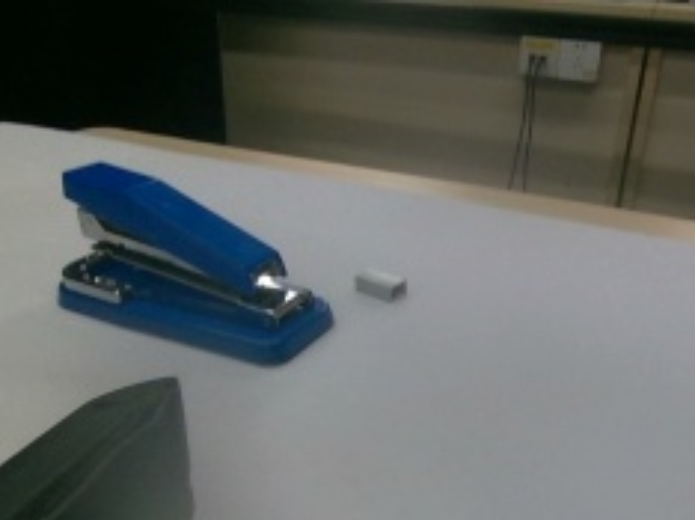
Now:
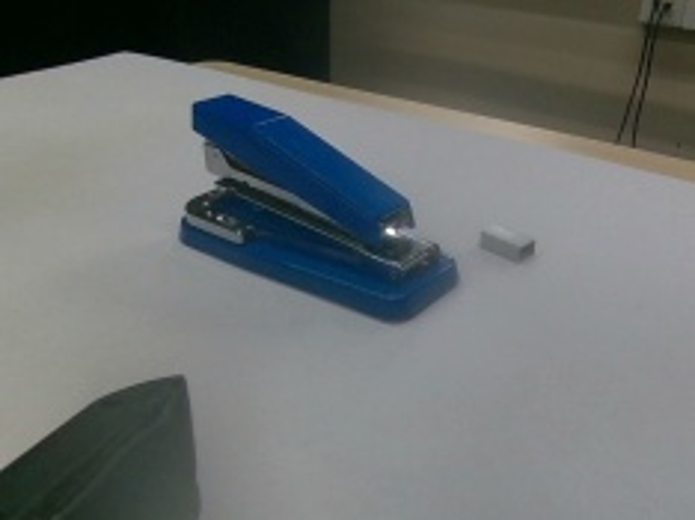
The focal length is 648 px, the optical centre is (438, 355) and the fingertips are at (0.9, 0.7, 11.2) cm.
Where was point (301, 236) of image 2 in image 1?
[178, 292]
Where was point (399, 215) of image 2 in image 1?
[271, 265]
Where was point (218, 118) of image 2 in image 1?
[90, 185]
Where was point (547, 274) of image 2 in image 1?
[422, 311]
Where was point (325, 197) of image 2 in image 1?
[197, 253]
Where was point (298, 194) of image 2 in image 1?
[172, 252]
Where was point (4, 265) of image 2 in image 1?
out of view
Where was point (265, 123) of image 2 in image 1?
[136, 187]
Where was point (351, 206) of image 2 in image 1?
[222, 260]
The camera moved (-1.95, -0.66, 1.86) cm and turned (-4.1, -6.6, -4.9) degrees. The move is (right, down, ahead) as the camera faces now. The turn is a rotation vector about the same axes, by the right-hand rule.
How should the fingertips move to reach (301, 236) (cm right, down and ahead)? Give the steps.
In image 1: (178, 292)
Lens distortion: small
Corrected for the turn = (178, 292) rotated by (4.1, 6.6, 4.9) degrees = (267, 230)
Disparity in x = 267 - 301 = -34 px
Pixels from centre = 267 - 438 = -171 px
Depth = (focal length × move right - pixels from centre × move ahead) / disparity = (648 × (-1.95) - (-171) × 1.86) / (-34) = (-1263.6 - (-318.06)) / (-34) = -945.54 / (-34) = 27.8 cm
Right of the camera = (x - centre x) × depth / focal length = (301 - 438) × 27.8 / 648 = -5.9 cm
Down from the camera = (y - centre y) × depth / focal length = (236 - 355) × 27.8 / 648 = -5.1 cm
Offset = (right, down, depth) - fingertips = (-5.9, -5.1, 27.8) - (0.9, 0.7, 11.2) = (-6.8, -5.8, 16.6) cm
Between the fingers? no
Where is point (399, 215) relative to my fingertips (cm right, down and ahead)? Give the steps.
In image 1: (271, 265)
Lens distortion: small
Corrected for the turn = (271, 265) rotated by (4.1, 6.6, 4.9) degrees = (357, 209)
Disparity in x = 357 - 399 = -42 px
Pixels from centre = 357 - 438 = -81 px
Depth = (focal length × move right - pixels from centre × move ahead) / disparity = (648 × (-1.95) - (-81) × 1.86) / (-42) = (-1263.6 - (-150.66)) / (-42) = -1112.94 / (-42) = 26.5 cm
Right of the camera = (x - centre x) × depth / focal length = (399 - 438) × 26.5 / 648 = -1.6 cm
Down from the camera = (y - centre y) × depth / focal length = (215 - 355) × 26.5 / 648 = -5.7 cm
Offset = (right, down, depth) - fingertips = (-1.6, -5.7, 26.5) - (0.9, 0.7, 11.2) = (-2.5, -6.4, 15.3) cm
Between the fingers? no
